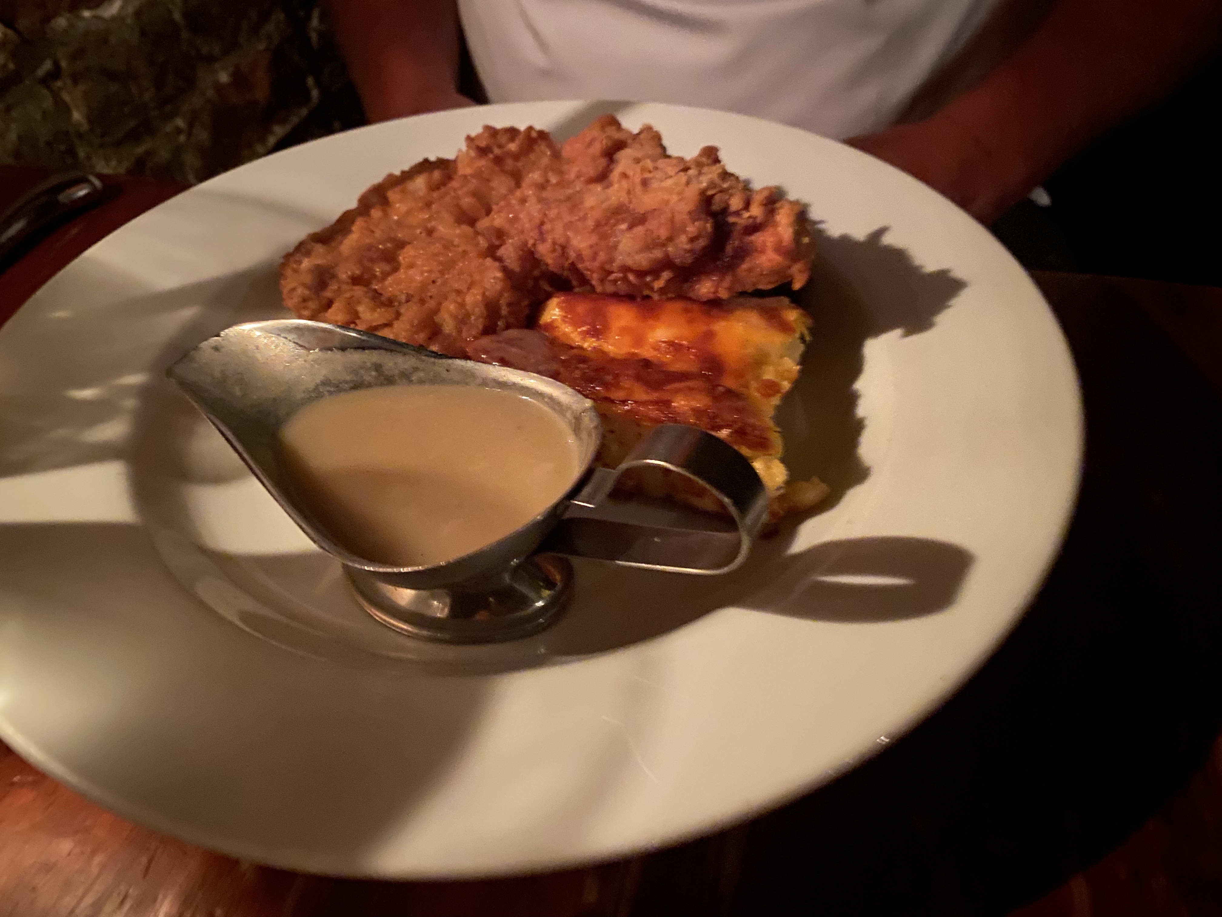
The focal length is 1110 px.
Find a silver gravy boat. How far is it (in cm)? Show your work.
Position in the image: (509, 564)
Edges: (166, 373), (733, 569)
Span in the image = sqrt((733 - 166)^2 + (569 - 373)^2) = 600 px
True span: about 15.4 cm
Distance from the camera = focal length * true span / span in the image = 1110 * 15.4 / 600 = 28.5 cm
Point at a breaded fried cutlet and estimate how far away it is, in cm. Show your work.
Position in the image: (540, 234)
Edges: (280, 270), (800, 204)
Span in the image = sqrt((800 - 280)^2 + (270 - 204)^2) = 524 px
True span: about 16.8 cm
Distance from the camera = focal length * true span / span in the image = 1110 * 16.8 / 524 = 35.6 cm
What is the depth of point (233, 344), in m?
0.311
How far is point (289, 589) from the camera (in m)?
0.299
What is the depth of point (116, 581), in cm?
27.3
